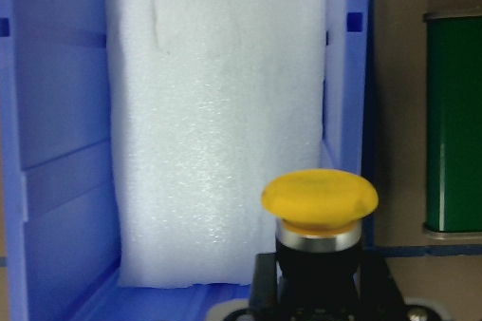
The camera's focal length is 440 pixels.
Measured along its longest side, the yellow button seen at 315,199 is about 3.9 cm.
Checking the white foam against the yellow button seen at 315,199, the farther from the camera turns out to be the white foam.
